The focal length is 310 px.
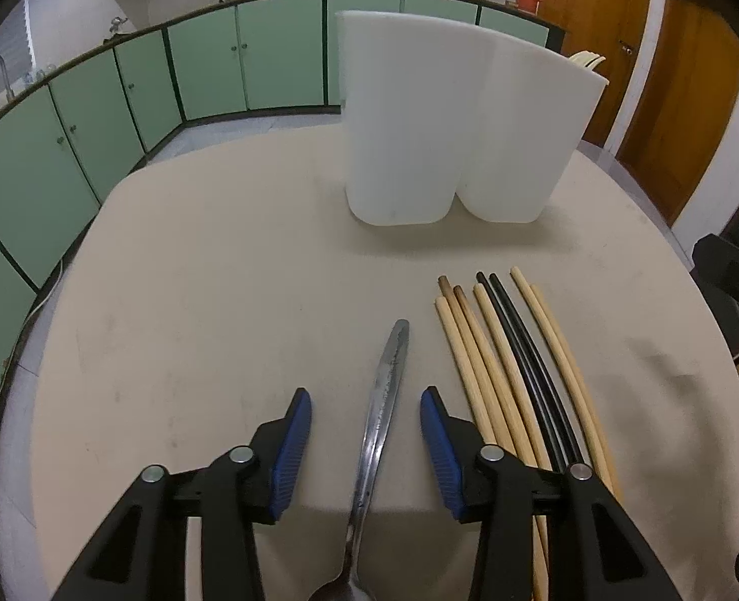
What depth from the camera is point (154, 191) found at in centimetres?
20.7

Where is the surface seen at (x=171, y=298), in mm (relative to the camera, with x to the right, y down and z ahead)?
(-109, -2, 146)

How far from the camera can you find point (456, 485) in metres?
0.070

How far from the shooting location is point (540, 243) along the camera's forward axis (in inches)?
7.31

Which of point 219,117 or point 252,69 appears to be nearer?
point 252,69

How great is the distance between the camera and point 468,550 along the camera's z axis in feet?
0.280

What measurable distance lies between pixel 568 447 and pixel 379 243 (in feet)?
0.479

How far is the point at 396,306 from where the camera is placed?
0.491ft

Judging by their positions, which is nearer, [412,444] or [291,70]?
[412,444]

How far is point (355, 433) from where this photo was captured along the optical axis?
11.4 cm

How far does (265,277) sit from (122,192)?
0.209 meters

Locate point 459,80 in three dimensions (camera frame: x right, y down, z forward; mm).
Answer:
(40, -98, 107)

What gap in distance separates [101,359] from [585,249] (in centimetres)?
32.5

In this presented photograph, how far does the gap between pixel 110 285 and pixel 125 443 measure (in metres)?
0.107

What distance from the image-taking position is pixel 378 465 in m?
0.106

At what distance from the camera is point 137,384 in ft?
0.381

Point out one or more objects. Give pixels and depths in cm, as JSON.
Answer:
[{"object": "white two-compartment utensil holder", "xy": [457, 123], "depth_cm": 12.9}, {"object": "metal spoon", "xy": [384, 416], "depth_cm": 11.8}, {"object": "beige table", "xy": [205, 285], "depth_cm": 15.2}]

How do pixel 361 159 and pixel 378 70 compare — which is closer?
pixel 378 70
